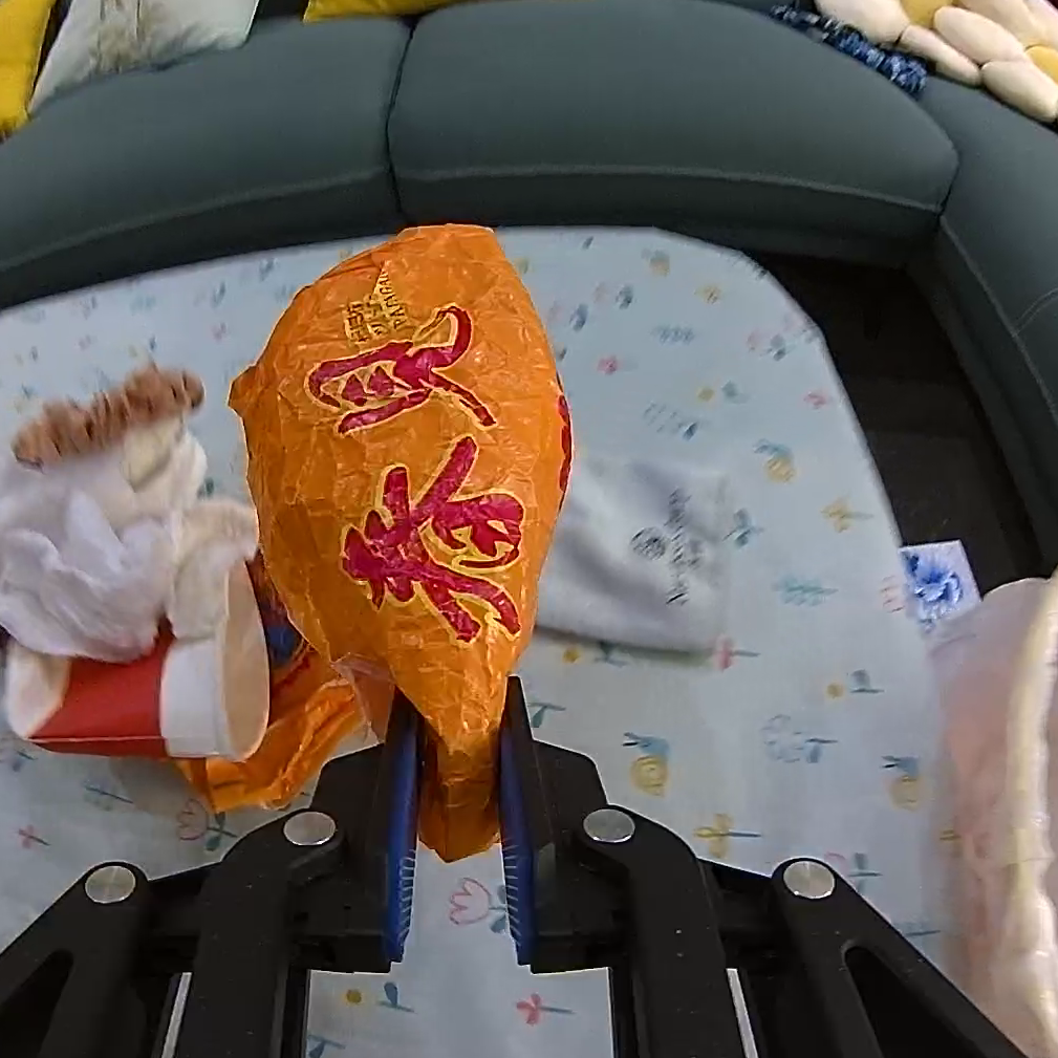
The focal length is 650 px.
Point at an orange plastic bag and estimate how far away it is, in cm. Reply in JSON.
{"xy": [405, 417], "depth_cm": 11.8}
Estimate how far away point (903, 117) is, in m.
0.532
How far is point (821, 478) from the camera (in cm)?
24.1
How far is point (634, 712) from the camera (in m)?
0.204
